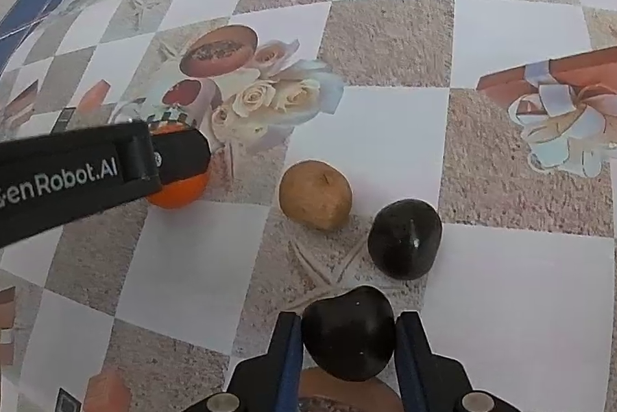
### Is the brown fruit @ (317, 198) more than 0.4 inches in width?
Yes.

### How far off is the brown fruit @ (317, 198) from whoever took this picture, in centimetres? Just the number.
14.4

